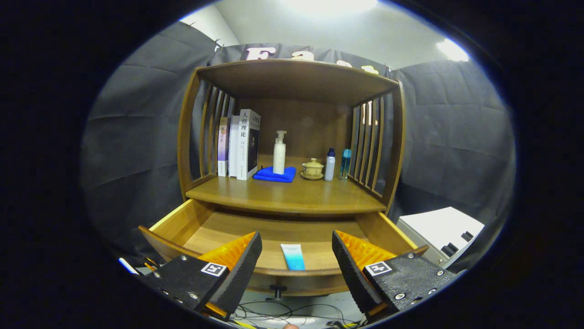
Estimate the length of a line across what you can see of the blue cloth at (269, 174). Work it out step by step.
Real size ≈ 14.1 cm
Edge pixels: (255, 174), (295, 174)
Size in pixels = 295 − 255 = 40 px
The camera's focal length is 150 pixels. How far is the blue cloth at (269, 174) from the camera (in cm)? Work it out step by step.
Depth = focal length × real size ÷ size in pixels = 150 × 14.1 ÷ 40 = 52.9 cm
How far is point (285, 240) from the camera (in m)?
0.339
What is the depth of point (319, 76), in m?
0.324
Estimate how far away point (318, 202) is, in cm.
34.8
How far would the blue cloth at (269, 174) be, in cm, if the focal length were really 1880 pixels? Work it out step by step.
Depth = focal length × real size ÷ size in pixels = 1880 × 14.1 ÷ 40 = 662.7 cm
